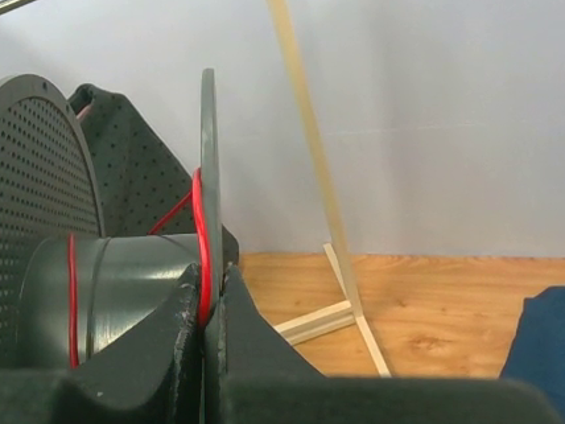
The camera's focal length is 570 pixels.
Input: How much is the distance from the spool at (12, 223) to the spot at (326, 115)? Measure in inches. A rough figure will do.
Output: About 23 inches
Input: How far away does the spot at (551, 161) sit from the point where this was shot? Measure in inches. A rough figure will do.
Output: About 28 inches
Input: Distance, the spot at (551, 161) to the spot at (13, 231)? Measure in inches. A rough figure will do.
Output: About 27 inches
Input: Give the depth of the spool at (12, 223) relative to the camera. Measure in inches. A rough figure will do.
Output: About 6 inches
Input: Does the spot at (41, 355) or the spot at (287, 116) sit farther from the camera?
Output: The spot at (287, 116)
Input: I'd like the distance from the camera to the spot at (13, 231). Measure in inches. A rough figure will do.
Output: About 6 inches
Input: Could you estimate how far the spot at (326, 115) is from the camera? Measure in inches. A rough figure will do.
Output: About 28 inches
